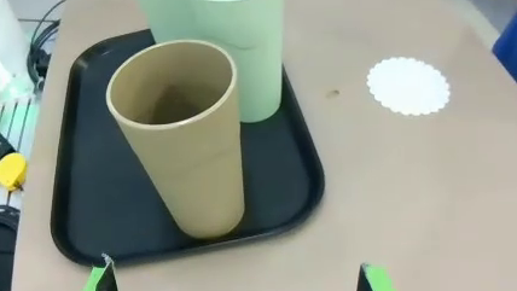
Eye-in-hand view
Seen from the camera, the brown cup seen at (178, 137) lies at a depth of 26 cm.
Seen from the camera, the coaster seen at (408, 86) lies at a depth of 47 cm.
The brown cup seen at (178, 137) measures 7 cm across.
